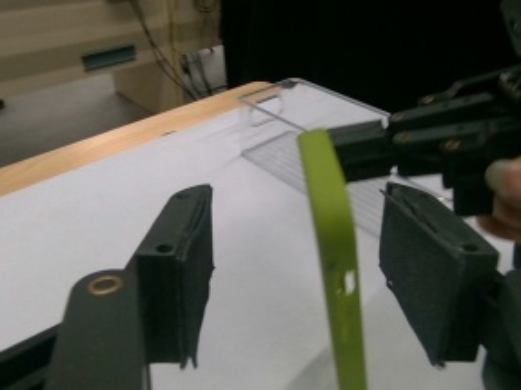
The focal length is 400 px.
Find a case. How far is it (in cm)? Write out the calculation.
Location: (331, 247)
Opposite edges: (321, 272), (357, 266)
Size in the image = sqrt((357 - 321)^2 + (272 - 266)^2) = 36 px
Physical size: about 1.3 cm
Distance = focal length * physical size / size in the image = 400 * 1.3 / 36 = 14.4 cm
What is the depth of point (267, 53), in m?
1.522
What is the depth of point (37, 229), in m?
0.367
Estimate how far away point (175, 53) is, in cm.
168.3
